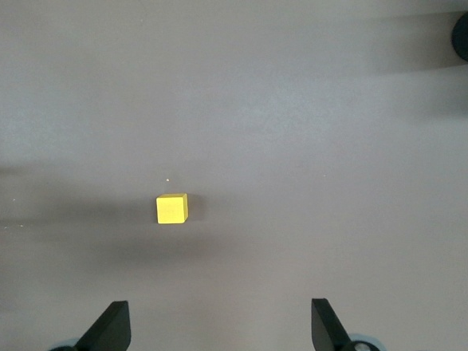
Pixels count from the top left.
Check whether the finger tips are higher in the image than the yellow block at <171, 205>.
Nope
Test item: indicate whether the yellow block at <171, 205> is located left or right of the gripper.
Left
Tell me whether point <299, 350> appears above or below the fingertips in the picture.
Below
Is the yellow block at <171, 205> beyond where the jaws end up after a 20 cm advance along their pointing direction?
Yep
